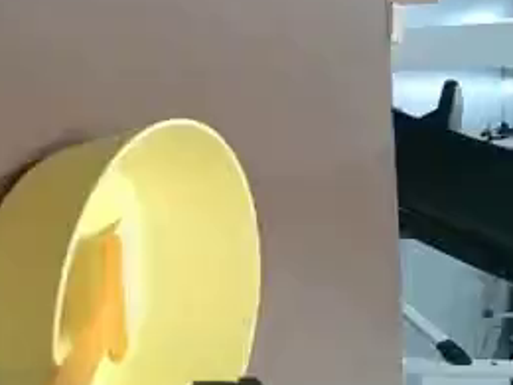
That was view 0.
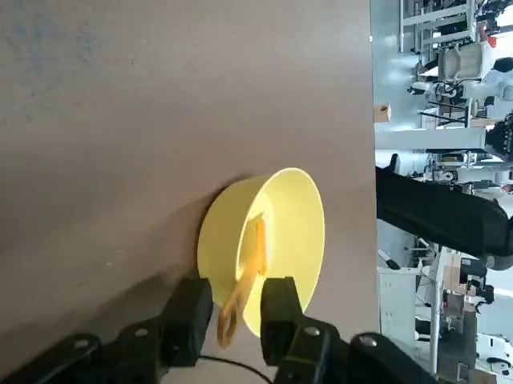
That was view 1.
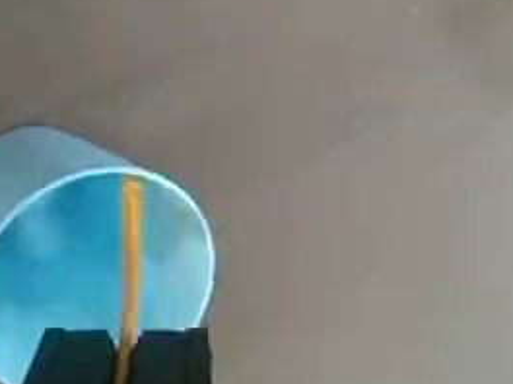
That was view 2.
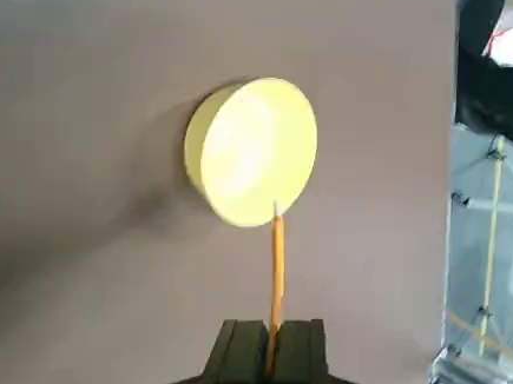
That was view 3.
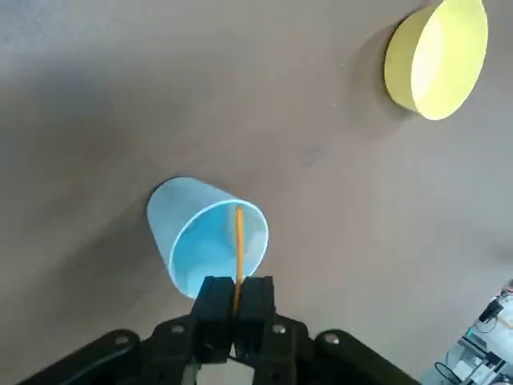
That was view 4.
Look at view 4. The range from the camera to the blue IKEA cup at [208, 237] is 0.266 m.
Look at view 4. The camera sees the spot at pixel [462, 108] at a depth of 0.432 m.
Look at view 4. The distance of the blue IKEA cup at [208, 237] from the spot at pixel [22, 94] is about 0.163 m.
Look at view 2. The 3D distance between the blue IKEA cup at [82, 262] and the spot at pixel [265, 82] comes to 0.106 m.
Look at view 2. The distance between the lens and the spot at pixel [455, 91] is 0.364 m.
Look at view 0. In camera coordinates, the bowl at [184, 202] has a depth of 0.283 m.
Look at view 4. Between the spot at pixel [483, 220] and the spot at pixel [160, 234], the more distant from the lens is the spot at pixel [483, 220].
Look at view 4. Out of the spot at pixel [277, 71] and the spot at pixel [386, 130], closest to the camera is the spot at pixel [277, 71].
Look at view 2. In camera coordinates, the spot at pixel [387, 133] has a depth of 0.355 m.
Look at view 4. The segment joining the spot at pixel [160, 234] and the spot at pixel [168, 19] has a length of 0.153 m.
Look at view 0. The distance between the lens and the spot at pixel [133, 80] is 0.291 m.
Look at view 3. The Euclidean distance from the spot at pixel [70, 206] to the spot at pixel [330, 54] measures 0.277 m.
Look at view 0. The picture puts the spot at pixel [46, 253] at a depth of 0.198 m.
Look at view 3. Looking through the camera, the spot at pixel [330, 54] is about 0.448 m away.
